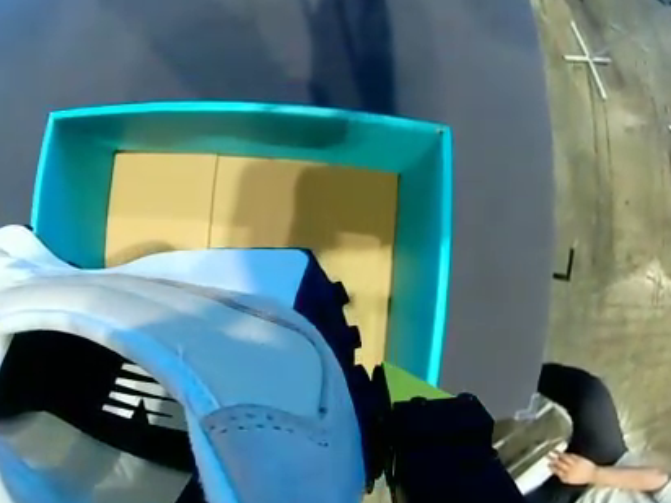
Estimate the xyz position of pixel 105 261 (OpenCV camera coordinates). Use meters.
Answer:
(-0.290, 0.016, 0.363)

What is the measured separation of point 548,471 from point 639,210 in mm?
1436

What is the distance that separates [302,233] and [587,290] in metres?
1.523

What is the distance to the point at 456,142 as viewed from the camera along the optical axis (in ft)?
1.316

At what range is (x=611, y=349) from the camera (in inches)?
52.11

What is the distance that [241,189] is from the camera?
1.240 feet

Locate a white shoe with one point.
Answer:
[96, 324]

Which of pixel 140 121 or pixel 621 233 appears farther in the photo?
pixel 621 233

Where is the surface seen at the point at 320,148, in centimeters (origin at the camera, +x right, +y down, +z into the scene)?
(-1.6, -10.2, 33.2)

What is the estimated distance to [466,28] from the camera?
40.2cm

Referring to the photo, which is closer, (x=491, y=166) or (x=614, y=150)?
(x=491, y=166)

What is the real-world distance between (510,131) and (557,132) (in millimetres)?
1200

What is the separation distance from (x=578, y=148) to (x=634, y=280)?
796mm

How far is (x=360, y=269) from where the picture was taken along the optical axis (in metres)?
0.390

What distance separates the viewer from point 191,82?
0.373 meters

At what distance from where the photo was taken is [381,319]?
392 mm

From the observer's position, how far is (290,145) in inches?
12.90

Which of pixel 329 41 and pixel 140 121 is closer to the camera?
pixel 140 121
